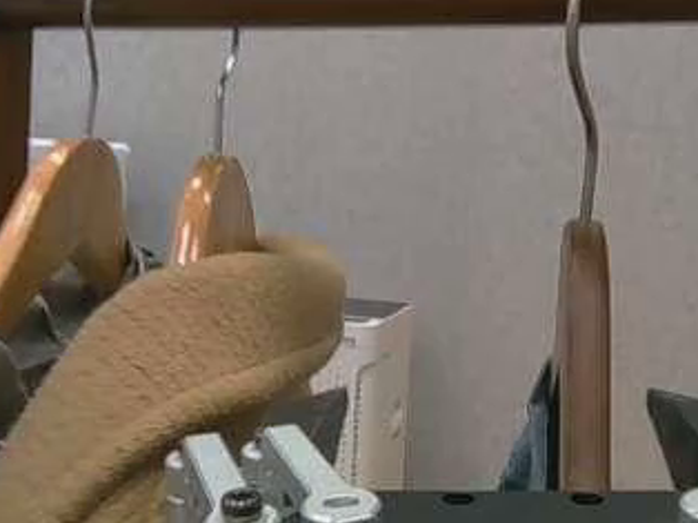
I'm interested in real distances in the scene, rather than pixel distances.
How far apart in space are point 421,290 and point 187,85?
722mm

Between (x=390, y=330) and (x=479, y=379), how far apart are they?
1.147 feet

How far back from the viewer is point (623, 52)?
1.76 meters

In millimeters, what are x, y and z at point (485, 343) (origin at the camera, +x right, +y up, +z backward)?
(305, -182, -1928)

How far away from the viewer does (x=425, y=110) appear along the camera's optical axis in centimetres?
190.8

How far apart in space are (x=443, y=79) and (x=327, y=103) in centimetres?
27.0

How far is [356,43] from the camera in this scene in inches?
76.38

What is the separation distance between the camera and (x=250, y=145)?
2.04 m

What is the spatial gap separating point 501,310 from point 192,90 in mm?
874

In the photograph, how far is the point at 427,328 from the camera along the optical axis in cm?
196.4

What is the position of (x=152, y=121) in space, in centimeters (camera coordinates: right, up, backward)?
(-45.5, 33.1, -211.0)

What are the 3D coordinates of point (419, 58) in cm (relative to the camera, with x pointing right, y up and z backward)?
(15.5, 44.4, -189.9)

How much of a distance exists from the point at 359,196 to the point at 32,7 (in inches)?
63.76

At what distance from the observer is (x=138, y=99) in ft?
6.93

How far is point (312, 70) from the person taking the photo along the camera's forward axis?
1978 mm

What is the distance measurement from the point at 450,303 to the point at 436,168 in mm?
302

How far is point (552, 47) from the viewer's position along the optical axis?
5.939ft

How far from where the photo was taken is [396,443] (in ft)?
5.92
